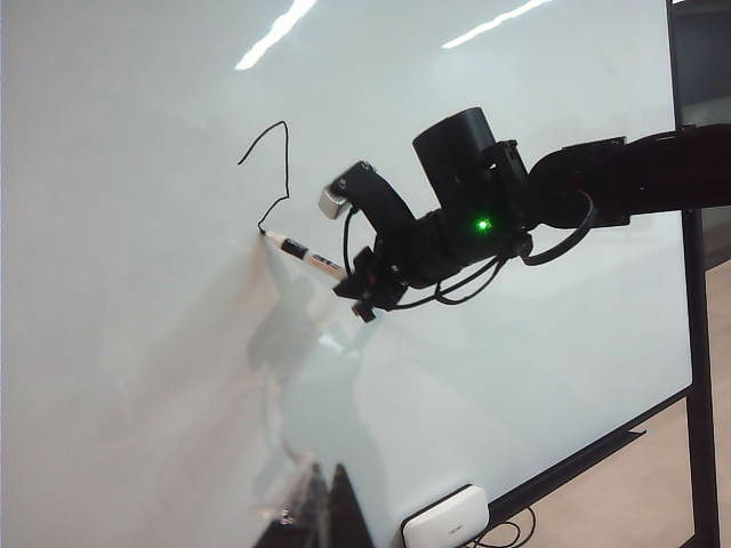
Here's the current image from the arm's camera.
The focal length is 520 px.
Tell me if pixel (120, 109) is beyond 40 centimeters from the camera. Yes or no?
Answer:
Yes.
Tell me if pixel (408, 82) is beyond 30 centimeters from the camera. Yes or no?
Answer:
Yes.
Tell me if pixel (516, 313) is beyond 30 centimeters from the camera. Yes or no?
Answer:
Yes.
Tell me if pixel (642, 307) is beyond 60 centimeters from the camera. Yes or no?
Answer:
Yes.
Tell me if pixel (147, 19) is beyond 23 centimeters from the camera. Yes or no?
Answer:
Yes.
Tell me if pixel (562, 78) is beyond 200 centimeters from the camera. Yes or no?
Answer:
No.
